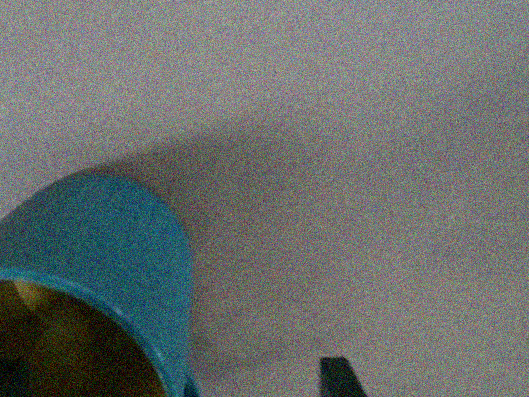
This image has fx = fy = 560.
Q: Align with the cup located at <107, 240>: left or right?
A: left
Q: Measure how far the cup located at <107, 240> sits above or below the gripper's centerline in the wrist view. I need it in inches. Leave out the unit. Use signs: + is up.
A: +1.6
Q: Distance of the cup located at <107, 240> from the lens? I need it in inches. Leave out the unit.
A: 6.1
